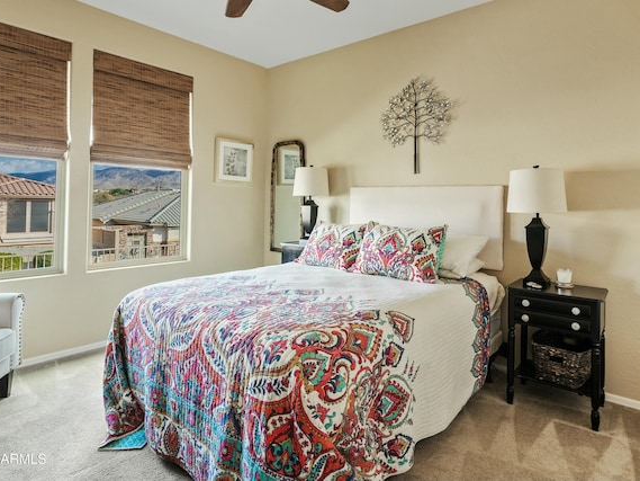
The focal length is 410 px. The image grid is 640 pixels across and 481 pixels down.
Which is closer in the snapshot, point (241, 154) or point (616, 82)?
point (616, 82)

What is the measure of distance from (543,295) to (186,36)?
3659 millimetres

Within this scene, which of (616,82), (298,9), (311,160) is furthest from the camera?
(311,160)

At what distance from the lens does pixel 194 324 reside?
5.84 feet

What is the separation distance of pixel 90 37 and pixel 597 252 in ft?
13.3

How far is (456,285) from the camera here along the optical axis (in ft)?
8.37

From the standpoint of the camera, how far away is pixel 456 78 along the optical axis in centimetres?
324

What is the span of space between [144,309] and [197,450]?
0.74 metres

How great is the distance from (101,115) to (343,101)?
2.12 meters

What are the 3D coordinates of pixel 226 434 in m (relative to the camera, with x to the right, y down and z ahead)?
(-0.34, 0.71, 1.52)

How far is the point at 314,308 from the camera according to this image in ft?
6.28

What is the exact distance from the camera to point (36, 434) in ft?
7.05

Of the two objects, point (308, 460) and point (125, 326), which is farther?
point (125, 326)

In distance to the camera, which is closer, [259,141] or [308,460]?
[308,460]

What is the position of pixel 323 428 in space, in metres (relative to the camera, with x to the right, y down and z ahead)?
(0.01, 0.63, 1.38)

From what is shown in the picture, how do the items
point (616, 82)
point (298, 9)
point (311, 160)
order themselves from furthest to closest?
point (311, 160) → point (298, 9) → point (616, 82)

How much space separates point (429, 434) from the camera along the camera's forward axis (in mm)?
1979

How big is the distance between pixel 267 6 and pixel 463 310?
107 inches

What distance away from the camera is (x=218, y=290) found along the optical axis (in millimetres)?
2245

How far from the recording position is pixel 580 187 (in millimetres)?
2717

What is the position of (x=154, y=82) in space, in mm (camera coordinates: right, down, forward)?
(-1475, -1405, 3704)

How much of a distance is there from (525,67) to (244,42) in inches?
98.4

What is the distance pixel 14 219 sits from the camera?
311cm
